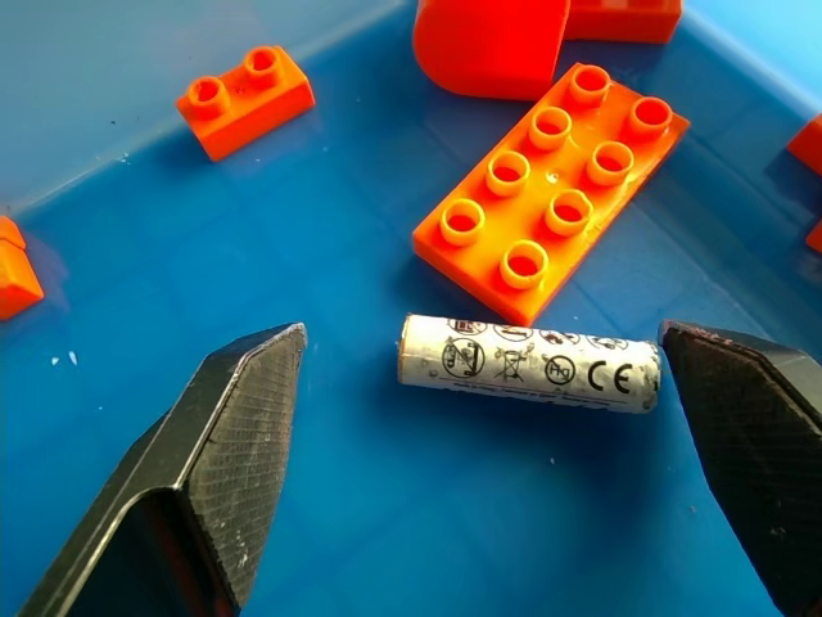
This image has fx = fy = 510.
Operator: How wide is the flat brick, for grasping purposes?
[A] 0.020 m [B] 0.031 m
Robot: [B]
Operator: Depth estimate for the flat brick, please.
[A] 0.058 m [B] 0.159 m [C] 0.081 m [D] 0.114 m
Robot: [D]
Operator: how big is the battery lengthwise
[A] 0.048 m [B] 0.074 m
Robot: [A]
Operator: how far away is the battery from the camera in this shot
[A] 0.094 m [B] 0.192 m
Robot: [A]
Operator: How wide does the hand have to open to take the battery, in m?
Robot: 0.013 m.
